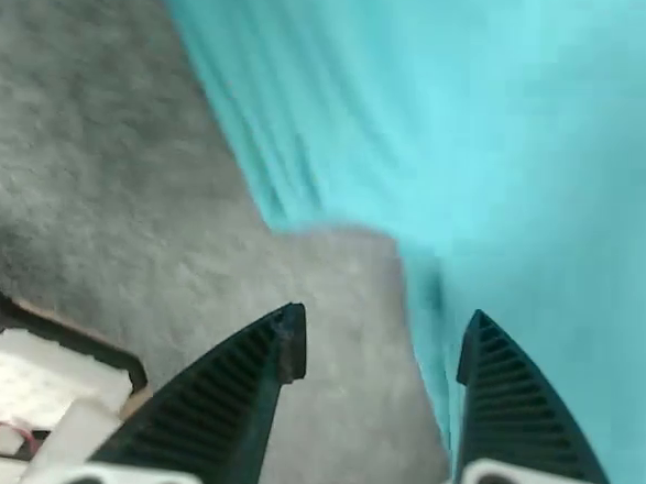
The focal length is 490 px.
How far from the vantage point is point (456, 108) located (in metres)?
0.159

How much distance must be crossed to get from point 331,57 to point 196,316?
4.67 inches

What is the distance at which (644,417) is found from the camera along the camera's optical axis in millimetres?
206

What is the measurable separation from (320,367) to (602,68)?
15.5 cm

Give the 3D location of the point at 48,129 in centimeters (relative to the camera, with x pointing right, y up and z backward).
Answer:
(-9.5, 3.9, -17.6)

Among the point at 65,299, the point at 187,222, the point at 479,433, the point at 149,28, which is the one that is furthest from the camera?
the point at 65,299

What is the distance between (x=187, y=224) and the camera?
189 mm

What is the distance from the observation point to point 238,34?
0.155 meters

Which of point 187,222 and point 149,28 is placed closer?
point 149,28

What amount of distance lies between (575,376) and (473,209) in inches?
3.34

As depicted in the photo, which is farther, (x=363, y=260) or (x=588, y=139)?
(x=363, y=260)

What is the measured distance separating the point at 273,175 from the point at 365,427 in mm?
130

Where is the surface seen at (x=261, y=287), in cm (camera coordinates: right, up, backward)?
(-2.5, -1.8, -20.0)

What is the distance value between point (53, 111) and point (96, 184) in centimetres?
2.8

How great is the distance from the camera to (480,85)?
6.09 inches

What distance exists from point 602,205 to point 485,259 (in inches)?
1.71

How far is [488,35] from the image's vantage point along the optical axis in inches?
5.82

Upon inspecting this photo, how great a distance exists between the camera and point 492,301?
19.2 cm

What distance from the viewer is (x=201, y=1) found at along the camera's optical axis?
0.151 m

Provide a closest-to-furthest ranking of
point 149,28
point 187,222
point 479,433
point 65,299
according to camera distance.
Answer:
point 479,433 < point 149,28 < point 187,222 < point 65,299

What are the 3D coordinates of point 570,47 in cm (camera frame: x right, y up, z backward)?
(7.4, 5.8, -14.7)

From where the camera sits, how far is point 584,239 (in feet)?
0.576
